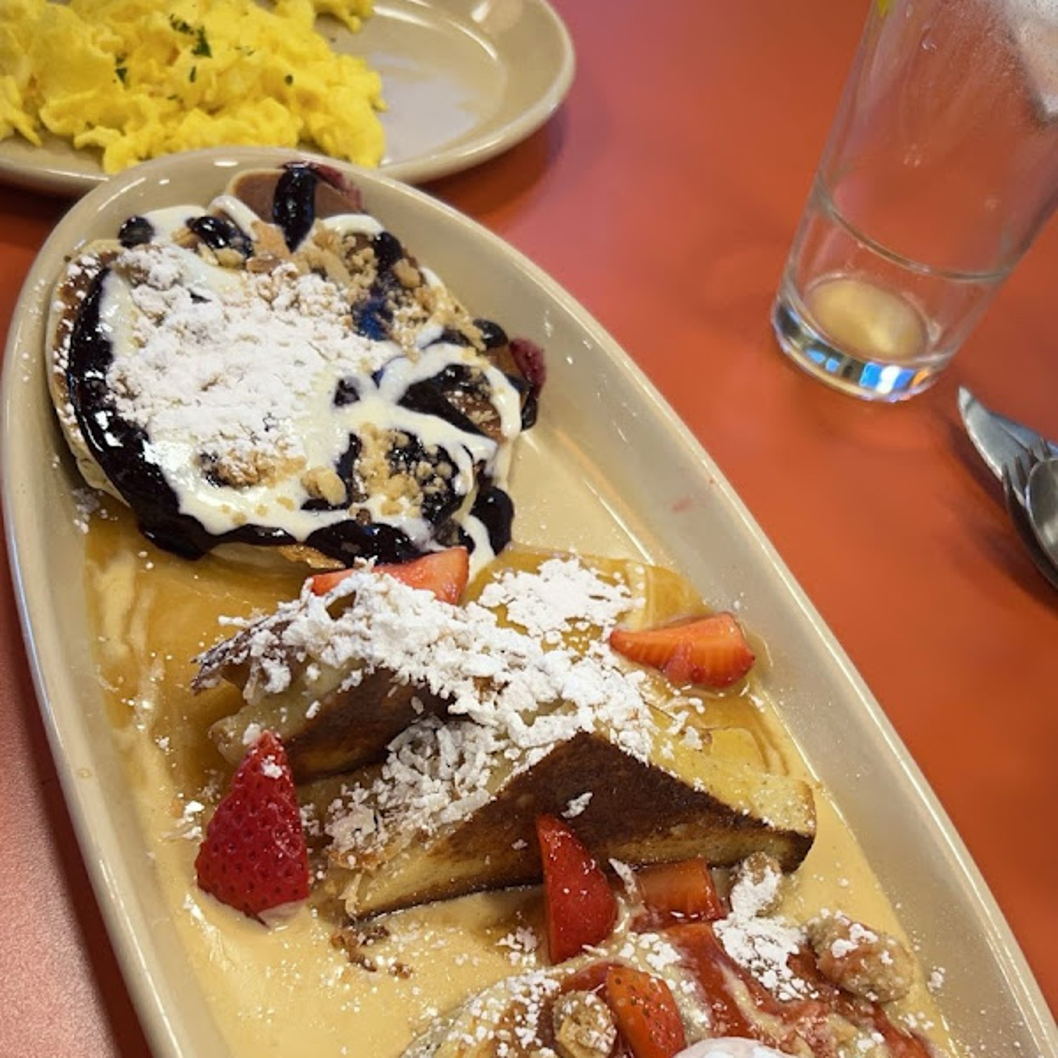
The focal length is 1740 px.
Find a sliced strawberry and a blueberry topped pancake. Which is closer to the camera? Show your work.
Sliced strawberry: pixel (256, 836), depth ≈ 39.2 cm
Blueberry topped pancake: pixel (286, 379), depth ≈ 48.6 cm
Comparison: 39.2 < 48.6
Closer: sliced strawberry
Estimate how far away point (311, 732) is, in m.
0.410
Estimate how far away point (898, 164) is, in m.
0.574
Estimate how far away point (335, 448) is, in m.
0.481
